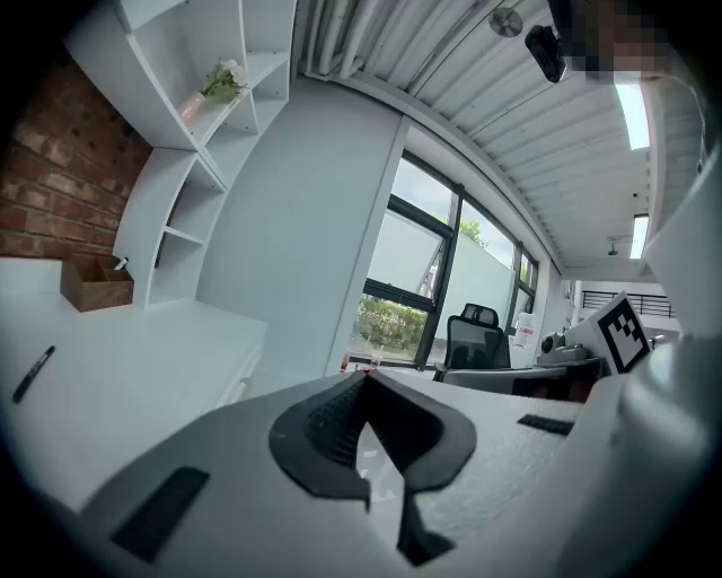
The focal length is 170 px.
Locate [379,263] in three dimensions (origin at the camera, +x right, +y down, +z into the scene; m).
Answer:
(0.162, -0.232, 1.632)

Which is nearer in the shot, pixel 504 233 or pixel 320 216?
pixel 320 216

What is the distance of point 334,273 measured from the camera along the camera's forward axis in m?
1.10

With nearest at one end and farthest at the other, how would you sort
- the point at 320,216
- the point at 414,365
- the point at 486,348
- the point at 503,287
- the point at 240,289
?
the point at 240,289 → the point at 320,216 → the point at 486,348 → the point at 414,365 → the point at 503,287

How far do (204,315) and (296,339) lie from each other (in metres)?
0.60

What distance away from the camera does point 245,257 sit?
2.974 feet

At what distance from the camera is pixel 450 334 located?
138.9cm

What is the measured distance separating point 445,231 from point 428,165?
2.920ft

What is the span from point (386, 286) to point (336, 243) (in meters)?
0.64

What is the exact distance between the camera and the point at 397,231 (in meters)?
1.69

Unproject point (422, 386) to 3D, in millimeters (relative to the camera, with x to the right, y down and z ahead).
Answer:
(32, 54, 82)

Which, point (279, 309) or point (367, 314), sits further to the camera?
point (367, 314)

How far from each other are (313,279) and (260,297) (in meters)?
0.35

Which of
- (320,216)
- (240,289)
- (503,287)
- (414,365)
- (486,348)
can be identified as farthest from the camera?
(503,287)

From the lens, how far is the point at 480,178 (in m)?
1.65

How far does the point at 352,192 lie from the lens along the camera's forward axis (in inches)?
43.98

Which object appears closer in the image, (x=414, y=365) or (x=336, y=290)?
(x=336, y=290)

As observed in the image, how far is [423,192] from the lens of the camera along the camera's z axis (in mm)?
1789

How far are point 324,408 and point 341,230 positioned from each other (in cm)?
113.2

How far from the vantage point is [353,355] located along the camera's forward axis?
4.763 feet

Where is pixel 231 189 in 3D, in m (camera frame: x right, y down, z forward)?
(-0.842, -0.634, 0.846)

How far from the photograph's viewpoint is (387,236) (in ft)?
5.43

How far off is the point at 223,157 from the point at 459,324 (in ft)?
6.53
